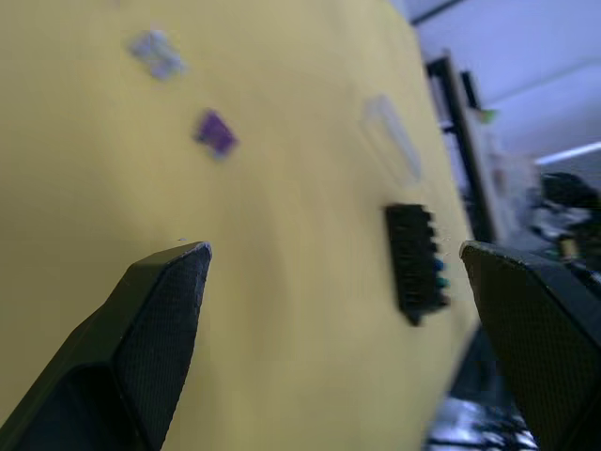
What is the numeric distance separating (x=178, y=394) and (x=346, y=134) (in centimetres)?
24.7

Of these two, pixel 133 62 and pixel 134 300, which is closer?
pixel 134 300

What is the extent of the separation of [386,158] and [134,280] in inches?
12.11

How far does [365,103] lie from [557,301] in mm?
309

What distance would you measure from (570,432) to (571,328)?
0.057 ft

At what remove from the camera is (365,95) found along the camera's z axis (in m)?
0.352

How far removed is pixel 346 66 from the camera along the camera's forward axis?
13.19 inches

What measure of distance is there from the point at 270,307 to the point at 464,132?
41.90 inches

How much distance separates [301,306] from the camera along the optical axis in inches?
7.27

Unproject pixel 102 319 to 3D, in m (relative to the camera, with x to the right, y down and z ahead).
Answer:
(-0.033, 0.016, 0.061)

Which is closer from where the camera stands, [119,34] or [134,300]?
[134,300]

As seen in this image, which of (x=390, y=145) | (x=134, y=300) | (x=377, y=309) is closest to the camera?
(x=134, y=300)

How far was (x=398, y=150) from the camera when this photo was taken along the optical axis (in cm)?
38.1

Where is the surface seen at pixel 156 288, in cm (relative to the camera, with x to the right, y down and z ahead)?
(-2.7, 1.2, 6.8)

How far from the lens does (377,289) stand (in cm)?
25.9

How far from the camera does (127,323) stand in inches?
2.36

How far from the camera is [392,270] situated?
0.959ft

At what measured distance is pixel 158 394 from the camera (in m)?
0.068

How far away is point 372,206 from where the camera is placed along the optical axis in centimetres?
29.2

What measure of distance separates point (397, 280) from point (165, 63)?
0.220 m

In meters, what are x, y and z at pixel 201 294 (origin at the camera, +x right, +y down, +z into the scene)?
(-0.025, 0.017, 0.094)

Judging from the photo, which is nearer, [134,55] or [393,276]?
[134,55]

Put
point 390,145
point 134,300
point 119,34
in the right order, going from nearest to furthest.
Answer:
point 134,300
point 119,34
point 390,145
